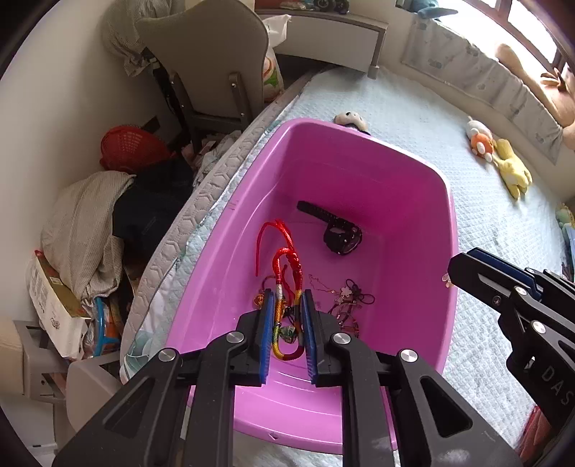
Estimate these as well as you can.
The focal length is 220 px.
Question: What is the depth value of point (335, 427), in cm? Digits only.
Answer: 15.5

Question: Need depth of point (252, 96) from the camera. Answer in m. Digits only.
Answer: 0.593

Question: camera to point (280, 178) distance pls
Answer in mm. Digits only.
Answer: 303

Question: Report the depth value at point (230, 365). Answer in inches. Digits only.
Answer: 2.6

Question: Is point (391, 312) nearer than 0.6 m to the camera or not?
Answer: Yes

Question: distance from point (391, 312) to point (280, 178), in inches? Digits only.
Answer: 10.2

